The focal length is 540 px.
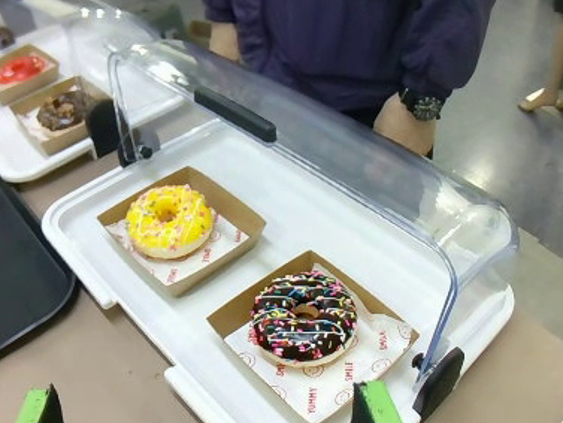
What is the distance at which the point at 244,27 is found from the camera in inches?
32.45

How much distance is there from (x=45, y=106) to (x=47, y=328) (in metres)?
0.393

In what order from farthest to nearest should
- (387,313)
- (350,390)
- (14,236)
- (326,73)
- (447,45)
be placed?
(326,73) → (447,45) → (14,236) → (387,313) → (350,390)

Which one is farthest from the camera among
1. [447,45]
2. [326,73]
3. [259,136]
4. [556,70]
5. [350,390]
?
[556,70]

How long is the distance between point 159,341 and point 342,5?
0.502 m

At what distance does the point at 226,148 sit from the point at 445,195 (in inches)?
15.01

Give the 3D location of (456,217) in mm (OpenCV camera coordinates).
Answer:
(123, 4, 365)

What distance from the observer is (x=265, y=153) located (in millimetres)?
694

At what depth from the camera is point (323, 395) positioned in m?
0.433

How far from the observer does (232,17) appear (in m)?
0.874

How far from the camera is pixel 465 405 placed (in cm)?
43.4

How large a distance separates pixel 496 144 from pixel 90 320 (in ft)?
6.923

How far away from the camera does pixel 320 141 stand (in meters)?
0.402

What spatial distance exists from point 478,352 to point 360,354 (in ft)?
0.348

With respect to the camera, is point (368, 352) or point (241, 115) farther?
point (368, 352)

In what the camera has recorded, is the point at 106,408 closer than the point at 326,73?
Yes

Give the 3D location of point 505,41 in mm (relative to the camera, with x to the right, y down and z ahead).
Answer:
(1371, -1032, 2985)

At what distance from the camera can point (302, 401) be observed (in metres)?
0.429

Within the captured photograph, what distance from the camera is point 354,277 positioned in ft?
1.773

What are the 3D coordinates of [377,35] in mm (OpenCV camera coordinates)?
(136, -247, 724)

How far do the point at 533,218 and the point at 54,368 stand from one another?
1.838 meters

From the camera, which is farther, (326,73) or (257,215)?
(326,73)

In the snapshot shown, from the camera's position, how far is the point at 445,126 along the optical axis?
233.7 centimetres
